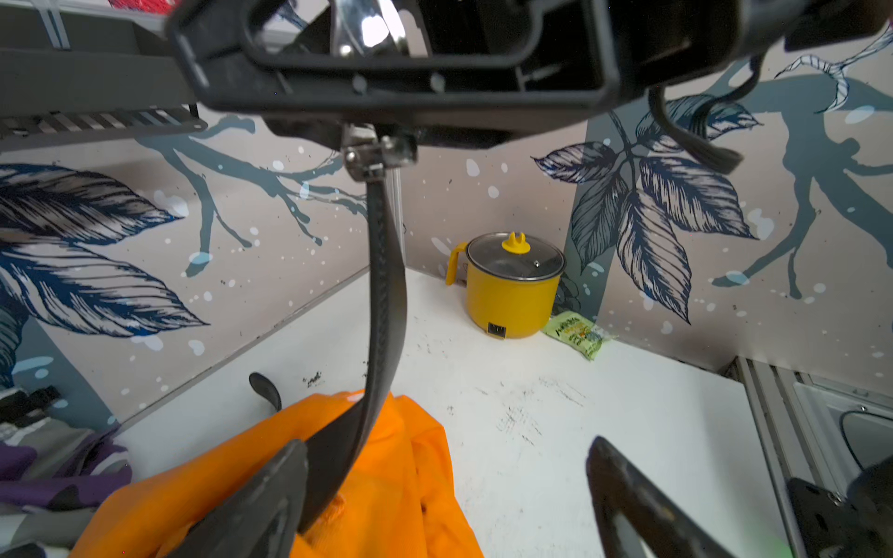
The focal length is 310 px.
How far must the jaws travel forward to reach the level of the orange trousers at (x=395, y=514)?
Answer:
Approximately 8.7 centimeters.
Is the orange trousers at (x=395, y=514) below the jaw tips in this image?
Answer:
Yes.
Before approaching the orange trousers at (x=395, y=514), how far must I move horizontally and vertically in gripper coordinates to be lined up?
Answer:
It's 4.1 centimeters to the left and 20.1 centimeters down.
